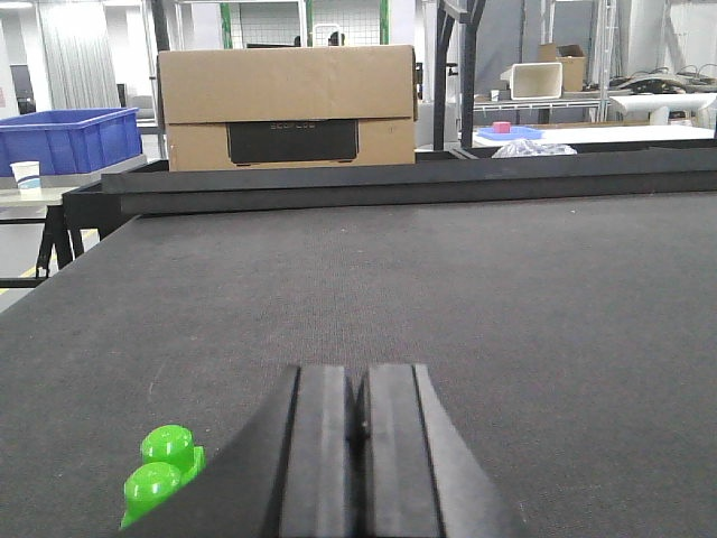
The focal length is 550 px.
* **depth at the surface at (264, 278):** 67.7 centimeters
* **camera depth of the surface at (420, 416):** 9.0 centimeters
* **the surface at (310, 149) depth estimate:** 100.1 centimeters
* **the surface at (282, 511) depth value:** 7.0 centimeters
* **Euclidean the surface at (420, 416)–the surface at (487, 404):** 34.0 centimeters
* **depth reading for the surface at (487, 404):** 40.4 centimeters
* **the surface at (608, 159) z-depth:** 100.2 centimeters
